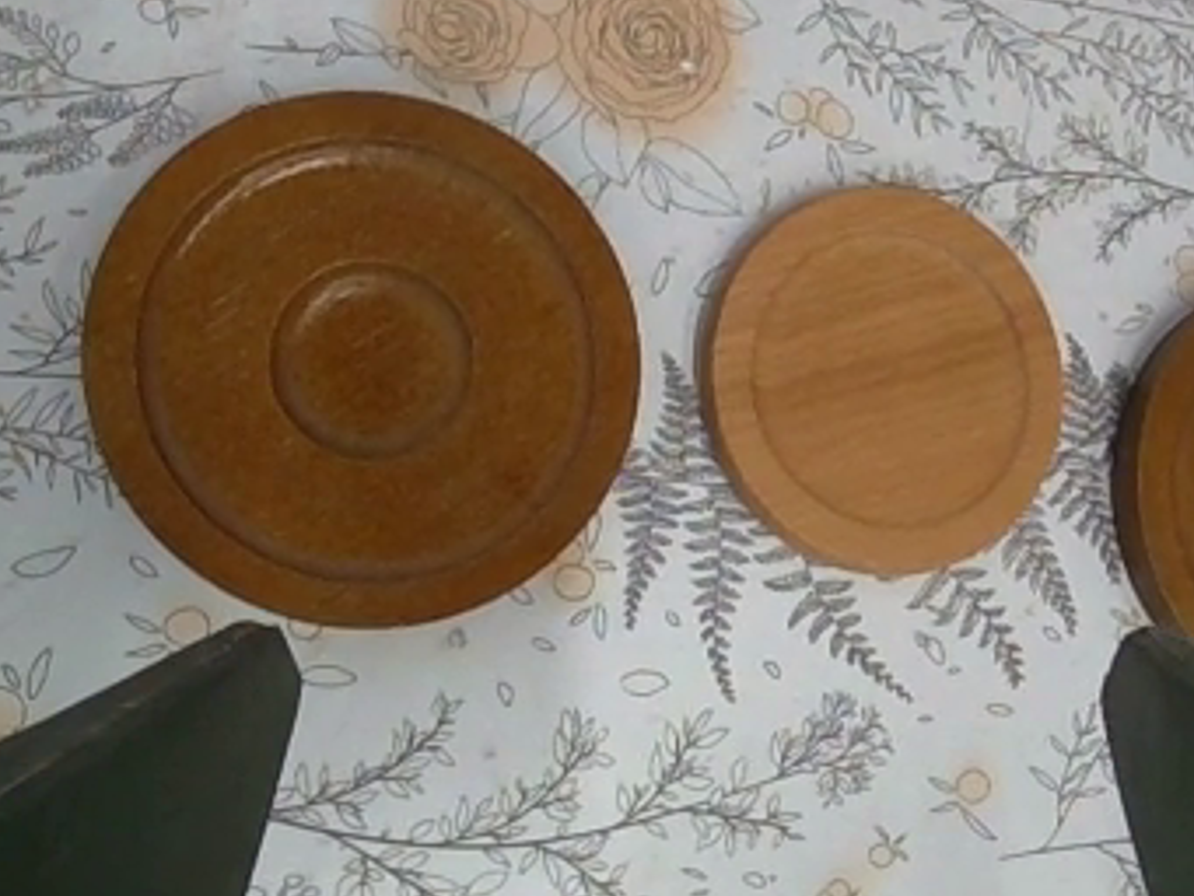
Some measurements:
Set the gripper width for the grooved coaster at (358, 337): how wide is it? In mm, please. 107 millimetres
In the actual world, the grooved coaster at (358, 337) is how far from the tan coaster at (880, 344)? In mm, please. 116 millimetres
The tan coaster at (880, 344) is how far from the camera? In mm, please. 312 millimetres
